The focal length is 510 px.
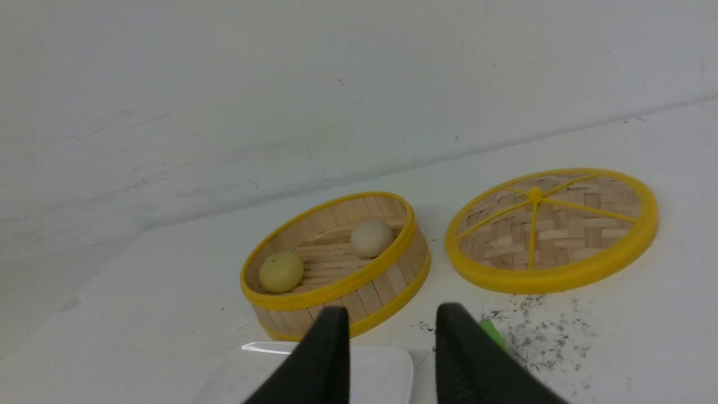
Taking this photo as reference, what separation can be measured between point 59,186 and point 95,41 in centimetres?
40.6

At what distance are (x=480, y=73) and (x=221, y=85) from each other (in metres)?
0.442

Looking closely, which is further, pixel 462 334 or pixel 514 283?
pixel 514 283

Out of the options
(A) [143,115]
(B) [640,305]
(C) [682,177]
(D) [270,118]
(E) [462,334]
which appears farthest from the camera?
(A) [143,115]

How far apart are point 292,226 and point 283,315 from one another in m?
0.183

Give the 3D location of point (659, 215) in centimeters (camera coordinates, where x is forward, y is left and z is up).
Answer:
(51.4, -29.1, -0.5)

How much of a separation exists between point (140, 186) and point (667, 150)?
3.158ft

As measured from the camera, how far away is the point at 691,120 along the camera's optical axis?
65.3cm

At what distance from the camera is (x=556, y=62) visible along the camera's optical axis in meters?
0.718

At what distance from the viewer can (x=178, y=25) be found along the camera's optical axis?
848mm

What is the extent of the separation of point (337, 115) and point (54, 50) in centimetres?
55.7

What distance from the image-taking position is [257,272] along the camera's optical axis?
630 mm

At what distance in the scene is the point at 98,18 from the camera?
0.884 metres

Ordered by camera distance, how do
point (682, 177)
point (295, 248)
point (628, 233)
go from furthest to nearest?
point (295, 248)
point (682, 177)
point (628, 233)

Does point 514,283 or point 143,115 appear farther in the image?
point 143,115

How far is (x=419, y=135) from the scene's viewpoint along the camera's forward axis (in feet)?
2.747

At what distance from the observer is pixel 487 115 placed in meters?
0.788

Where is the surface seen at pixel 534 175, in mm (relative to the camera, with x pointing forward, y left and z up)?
(630, -203, 44)

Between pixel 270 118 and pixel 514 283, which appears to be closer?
pixel 514 283

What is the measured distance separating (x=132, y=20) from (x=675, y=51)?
834mm

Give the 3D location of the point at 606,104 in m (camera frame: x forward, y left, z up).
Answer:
(0.731, -0.337, 0.153)

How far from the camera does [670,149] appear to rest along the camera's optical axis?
613 millimetres

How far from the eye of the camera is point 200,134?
96.1cm
